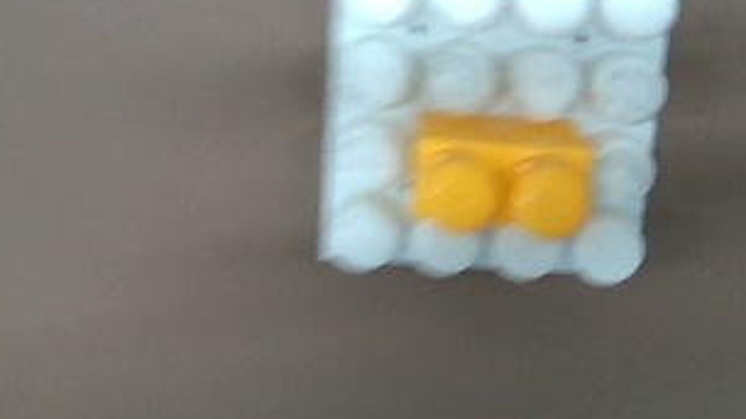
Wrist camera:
Edge to edge, the yellow block at (485, 172) spans 4 cm.
Along its longest axis, the yellow block at (485, 172) measures 6 cm.
